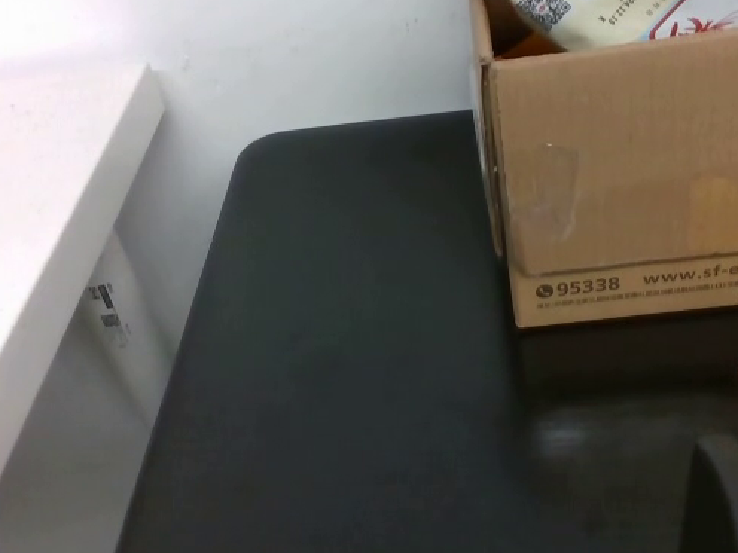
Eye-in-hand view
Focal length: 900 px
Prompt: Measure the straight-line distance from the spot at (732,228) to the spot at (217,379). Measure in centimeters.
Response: The distance is about 25.7 cm.

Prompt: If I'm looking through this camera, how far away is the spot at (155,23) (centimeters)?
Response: Looks like 64.1 cm.

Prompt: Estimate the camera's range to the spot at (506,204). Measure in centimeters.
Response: It's about 39.6 cm away.

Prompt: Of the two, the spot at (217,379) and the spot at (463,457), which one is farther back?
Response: The spot at (217,379).

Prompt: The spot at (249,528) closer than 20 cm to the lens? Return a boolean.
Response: false

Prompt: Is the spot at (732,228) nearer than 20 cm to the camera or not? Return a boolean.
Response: false

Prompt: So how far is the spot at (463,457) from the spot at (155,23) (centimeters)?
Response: The distance is about 40.7 cm.

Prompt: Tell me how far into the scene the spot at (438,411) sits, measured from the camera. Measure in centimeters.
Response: Around 41.3 cm.

